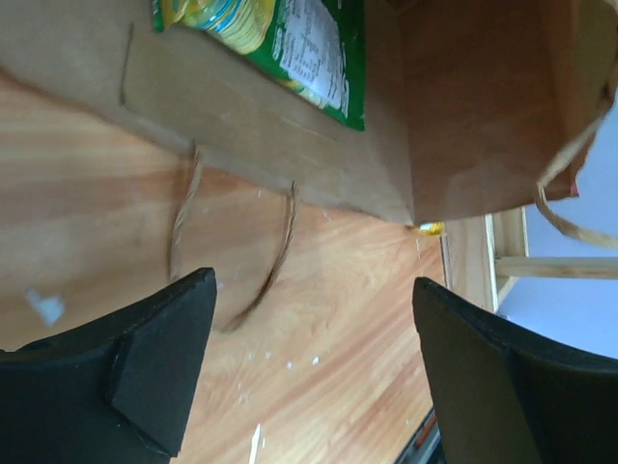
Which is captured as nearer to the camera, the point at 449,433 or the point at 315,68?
the point at 449,433

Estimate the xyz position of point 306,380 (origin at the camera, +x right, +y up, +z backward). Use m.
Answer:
(-0.006, -0.096, -0.250)

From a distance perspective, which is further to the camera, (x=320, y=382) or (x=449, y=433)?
(x=320, y=382)

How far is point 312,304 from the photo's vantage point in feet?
0.846

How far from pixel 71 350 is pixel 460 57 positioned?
0.342 meters

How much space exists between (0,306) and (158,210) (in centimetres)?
6.9

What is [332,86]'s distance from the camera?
25.0 cm

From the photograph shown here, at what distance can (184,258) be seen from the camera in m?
0.184

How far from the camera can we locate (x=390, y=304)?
13.60 inches

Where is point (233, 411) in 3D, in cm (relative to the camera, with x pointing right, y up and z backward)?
(-4.4, -9.5, -20.2)

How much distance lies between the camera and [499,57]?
0.957 ft

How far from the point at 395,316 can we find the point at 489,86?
0.692ft

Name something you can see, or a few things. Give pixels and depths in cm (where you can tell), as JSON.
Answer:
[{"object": "green snack packet", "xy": [280, 39], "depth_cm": 20.8}, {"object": "yellow bar", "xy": [429, 228]}]

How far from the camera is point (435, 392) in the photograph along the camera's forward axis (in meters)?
0.121

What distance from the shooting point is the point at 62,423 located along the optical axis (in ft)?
0.208

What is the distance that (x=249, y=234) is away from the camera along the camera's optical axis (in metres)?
0.217

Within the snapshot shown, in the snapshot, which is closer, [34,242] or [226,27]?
[34,242]

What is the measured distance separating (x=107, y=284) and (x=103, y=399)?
0.094 meters
